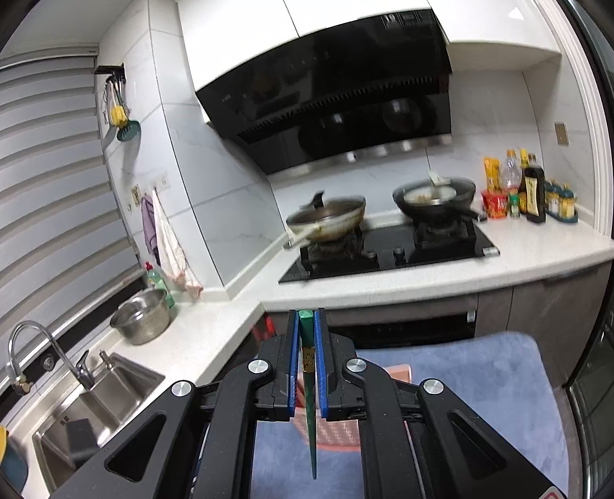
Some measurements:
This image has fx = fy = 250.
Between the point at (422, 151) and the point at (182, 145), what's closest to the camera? The point at (182, 145).
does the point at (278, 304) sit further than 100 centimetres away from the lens No.
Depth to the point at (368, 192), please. 113.1 centimetres.
